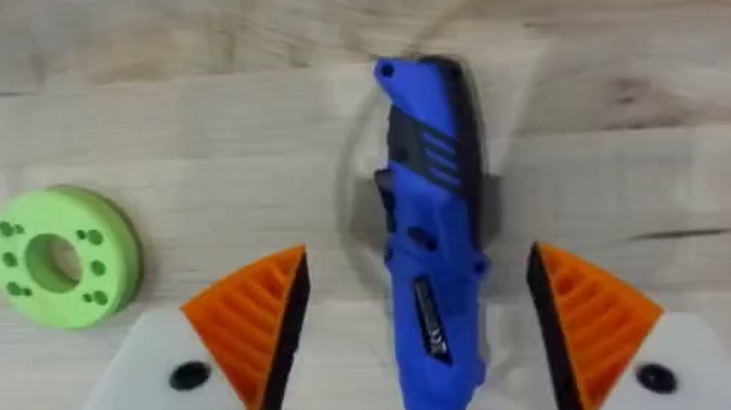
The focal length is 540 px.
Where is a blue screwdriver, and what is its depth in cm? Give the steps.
Location: (429, 262)
Opposite edges: (386, 248), (481, 243)
Size in the image = √((481 - 386)² + (248 - 243)²) = 95 px
True size ≈ 5.0 cm
Depth = focal length · true size / size in the image = 540 · 5.0 / 95 = 28.4 cm
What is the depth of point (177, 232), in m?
0.329
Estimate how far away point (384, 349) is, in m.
0.333
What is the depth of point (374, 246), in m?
0.317
